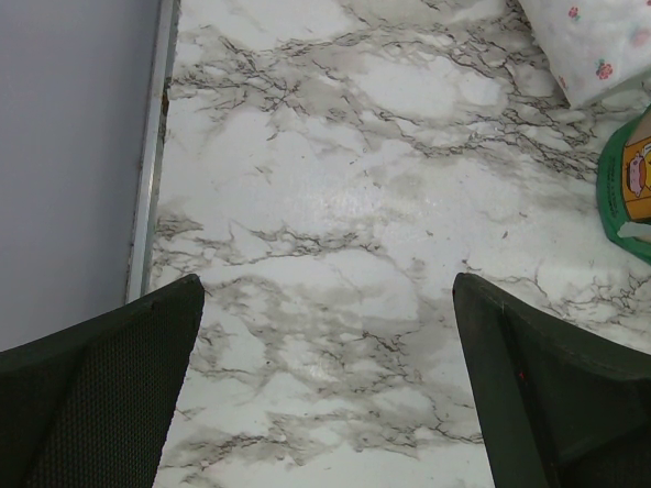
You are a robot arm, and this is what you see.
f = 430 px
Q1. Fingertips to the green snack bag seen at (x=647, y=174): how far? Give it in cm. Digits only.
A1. 21.0

